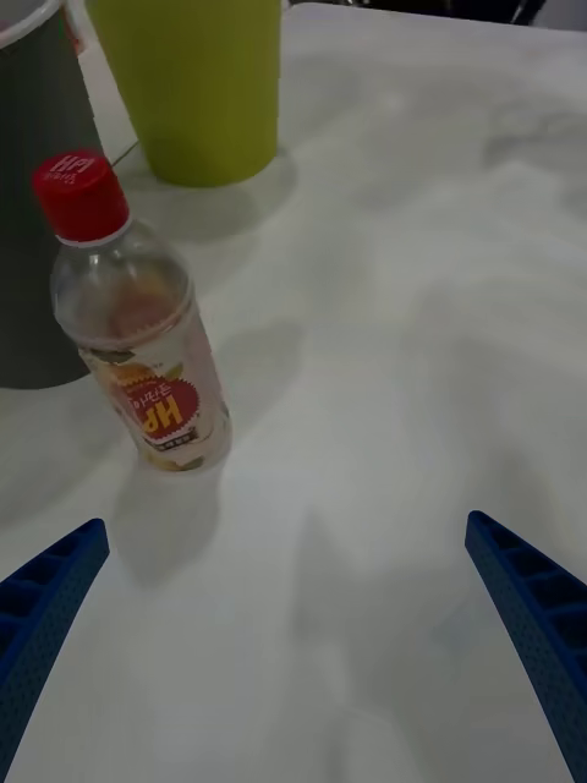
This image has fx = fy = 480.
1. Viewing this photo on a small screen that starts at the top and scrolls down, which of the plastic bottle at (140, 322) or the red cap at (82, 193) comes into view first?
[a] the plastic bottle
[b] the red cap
[b]
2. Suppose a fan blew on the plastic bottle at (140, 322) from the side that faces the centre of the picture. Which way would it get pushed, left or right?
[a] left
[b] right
[a]
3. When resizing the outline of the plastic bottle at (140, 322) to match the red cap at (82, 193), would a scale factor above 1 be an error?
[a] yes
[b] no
[a]
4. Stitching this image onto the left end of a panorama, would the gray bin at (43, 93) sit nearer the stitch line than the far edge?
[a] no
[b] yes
[a]
